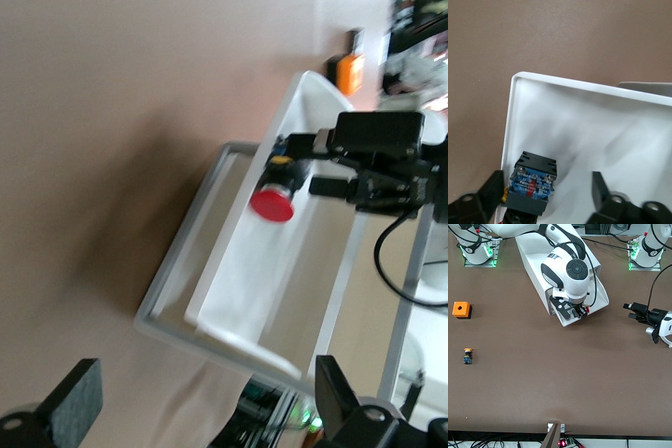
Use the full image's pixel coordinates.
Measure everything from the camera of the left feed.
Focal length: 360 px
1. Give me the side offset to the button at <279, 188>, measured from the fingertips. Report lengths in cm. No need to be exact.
Right by 5 centimeters.
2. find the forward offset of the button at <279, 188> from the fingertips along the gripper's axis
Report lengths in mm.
About 145 millimeters.
